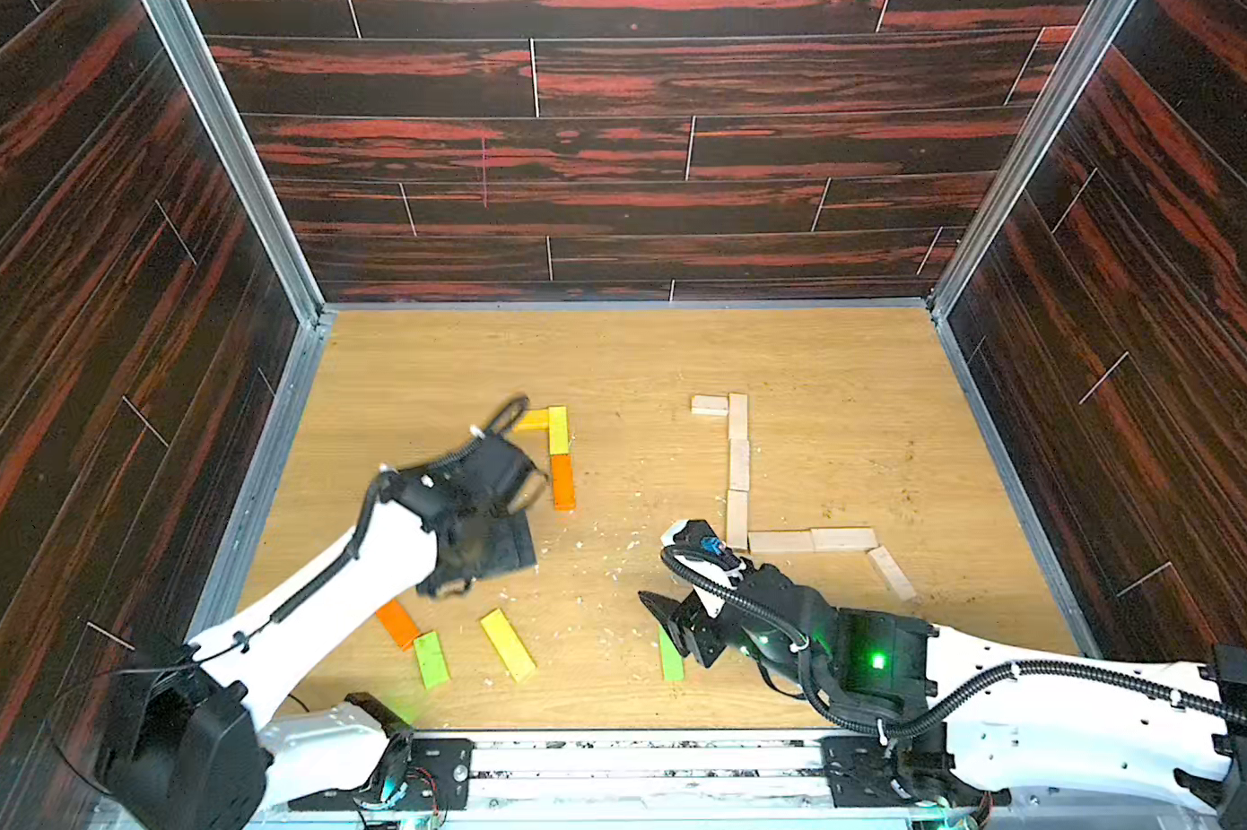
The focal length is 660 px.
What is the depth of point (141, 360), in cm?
80.3
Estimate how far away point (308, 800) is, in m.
0.729
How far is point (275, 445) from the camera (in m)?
1.069
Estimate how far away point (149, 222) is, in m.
0.813
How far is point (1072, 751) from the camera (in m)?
0.550
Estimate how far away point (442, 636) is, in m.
0.852
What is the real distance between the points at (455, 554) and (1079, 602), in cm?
88.3
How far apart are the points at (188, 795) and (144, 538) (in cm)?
53.8
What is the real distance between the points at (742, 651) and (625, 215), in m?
0.703
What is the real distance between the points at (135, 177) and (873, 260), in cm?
112.1
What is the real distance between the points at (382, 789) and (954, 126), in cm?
112.0
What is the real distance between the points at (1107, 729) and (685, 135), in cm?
81.4
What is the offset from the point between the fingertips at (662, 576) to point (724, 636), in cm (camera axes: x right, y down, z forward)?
4.9, 2.6, -10.3
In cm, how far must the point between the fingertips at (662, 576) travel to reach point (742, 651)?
14.0
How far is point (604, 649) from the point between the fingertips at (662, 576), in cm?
17.4
